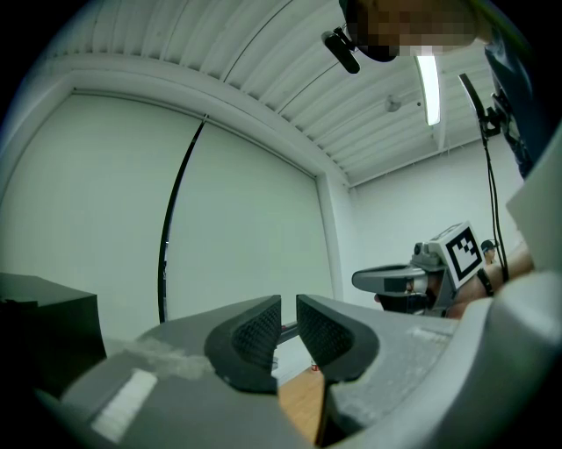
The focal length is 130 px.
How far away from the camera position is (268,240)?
1.23 metres

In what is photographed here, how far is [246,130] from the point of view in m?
1.27

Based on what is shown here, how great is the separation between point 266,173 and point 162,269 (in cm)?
131.4

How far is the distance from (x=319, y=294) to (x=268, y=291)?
730 millimetres

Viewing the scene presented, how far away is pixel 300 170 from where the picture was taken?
1886 mm

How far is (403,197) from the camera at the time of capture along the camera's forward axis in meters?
1.91

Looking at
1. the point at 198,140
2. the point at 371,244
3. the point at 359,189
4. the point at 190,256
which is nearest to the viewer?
the point at 190,256

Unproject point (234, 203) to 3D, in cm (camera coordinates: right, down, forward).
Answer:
(-42.6, -20.4, 109.7)

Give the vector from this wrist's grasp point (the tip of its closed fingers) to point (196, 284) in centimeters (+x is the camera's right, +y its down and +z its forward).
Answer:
(-60.2, 34.5, 65.9)

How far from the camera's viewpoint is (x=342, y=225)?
190.5cm

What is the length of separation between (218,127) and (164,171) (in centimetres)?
79.7

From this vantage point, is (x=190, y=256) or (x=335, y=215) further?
(x=335, y=215)

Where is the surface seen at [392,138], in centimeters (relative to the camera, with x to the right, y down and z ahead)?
(172.1, -140.4, 151.1)

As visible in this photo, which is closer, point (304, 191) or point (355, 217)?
point (304, 191)

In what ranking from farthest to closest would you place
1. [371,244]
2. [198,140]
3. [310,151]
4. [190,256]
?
[371,244] → [310,151] → [198,140] → [190,256]

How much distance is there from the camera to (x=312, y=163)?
1.82 m

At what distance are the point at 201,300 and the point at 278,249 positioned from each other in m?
0.79

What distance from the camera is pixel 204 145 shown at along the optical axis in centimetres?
101.5

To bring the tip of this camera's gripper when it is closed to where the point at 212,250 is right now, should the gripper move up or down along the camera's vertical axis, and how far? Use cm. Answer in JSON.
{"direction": "down", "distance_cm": 12.3}

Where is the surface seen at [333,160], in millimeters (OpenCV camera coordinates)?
(893, -1176, 2147)

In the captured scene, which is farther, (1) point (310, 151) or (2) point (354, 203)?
(2) point (354, 203)

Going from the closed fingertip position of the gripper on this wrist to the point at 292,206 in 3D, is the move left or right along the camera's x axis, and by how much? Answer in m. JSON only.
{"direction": "right", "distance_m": 0.106}

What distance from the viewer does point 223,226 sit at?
39.13 inches

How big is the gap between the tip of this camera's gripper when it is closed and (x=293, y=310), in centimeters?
133.1

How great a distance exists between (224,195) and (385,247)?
2.61 meters

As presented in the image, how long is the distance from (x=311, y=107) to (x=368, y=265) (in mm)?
2635

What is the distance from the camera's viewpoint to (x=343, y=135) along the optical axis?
1.62 meters
